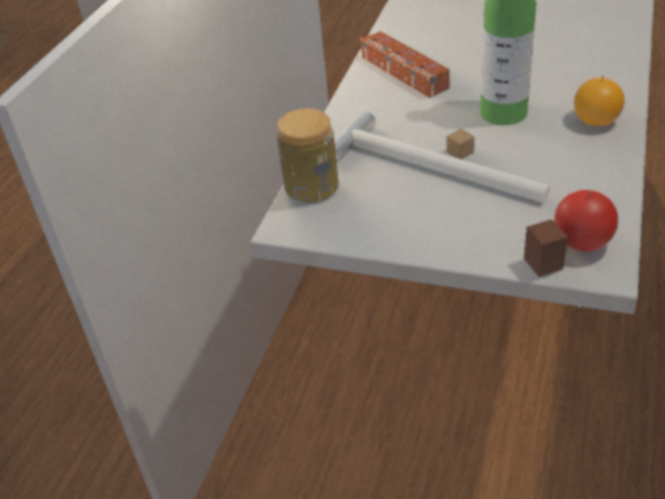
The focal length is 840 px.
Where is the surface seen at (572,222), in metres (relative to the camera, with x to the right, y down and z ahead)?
(0.299, -0.033, 1.032)

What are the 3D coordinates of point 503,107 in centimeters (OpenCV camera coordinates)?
(26.5, -21.9, 128.4)

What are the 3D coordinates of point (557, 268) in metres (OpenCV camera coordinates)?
(0.283, 0.024, 1.044)

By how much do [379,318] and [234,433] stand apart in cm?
49.9

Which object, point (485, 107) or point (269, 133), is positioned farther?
point (269, 133)

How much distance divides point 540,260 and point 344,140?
0.38 metres

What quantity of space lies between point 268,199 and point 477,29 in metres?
0.71

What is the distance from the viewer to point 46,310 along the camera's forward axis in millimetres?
2367

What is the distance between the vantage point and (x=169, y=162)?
1541mm

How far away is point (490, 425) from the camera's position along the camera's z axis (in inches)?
76.55

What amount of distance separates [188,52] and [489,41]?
596 mm

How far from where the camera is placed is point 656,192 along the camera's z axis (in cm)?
253.3

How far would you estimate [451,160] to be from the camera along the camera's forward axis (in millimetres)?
1204

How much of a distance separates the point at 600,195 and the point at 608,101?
25.5 centimetres

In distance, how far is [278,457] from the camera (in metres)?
1.93

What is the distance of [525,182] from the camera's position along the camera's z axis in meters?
1.15

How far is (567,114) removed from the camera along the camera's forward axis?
1315 mm

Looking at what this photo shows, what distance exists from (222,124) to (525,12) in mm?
752

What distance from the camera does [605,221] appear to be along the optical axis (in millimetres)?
1024
